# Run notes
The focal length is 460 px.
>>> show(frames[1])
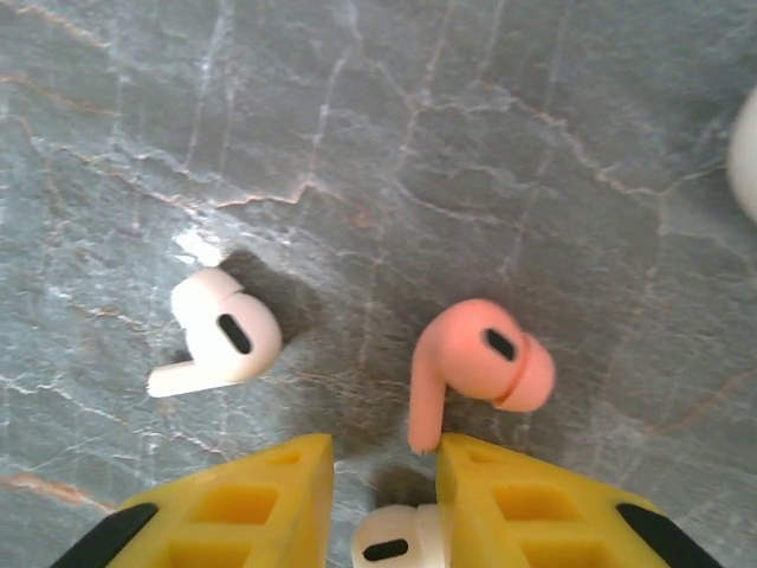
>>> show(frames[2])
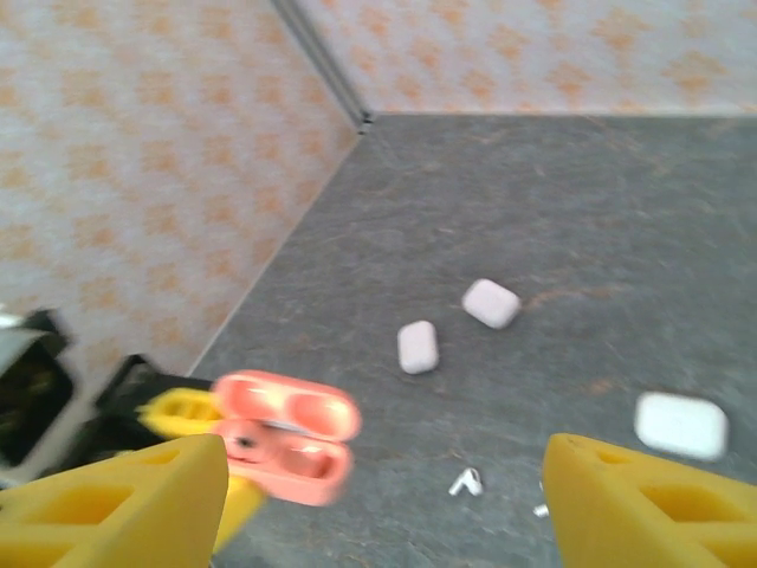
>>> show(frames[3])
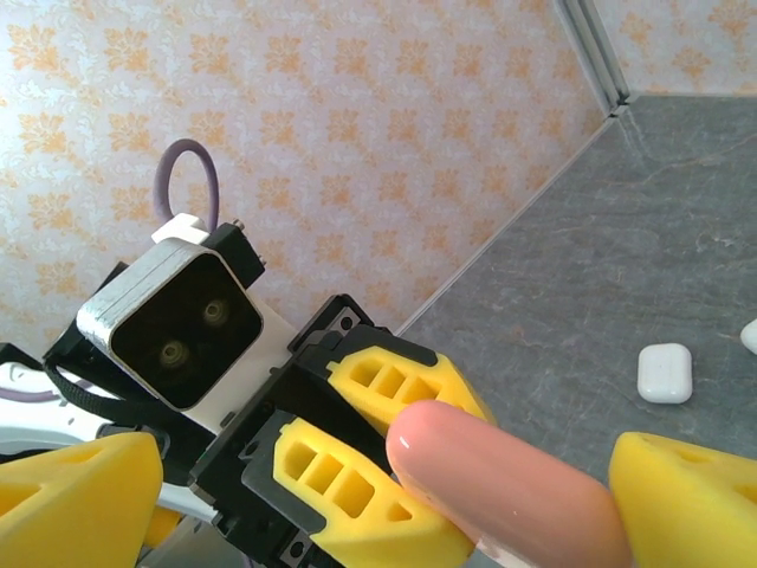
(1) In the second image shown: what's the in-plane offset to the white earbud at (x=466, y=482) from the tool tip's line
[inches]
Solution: 3.0 right and 10.9 down
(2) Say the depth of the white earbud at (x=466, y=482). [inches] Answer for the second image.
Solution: 16.5
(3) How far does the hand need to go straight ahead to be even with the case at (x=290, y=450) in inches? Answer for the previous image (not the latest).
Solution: 2.9
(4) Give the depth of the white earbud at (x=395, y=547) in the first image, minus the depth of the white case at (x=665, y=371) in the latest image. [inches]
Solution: -13.1
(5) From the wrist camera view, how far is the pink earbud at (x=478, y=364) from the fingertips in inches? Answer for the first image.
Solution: 1.3
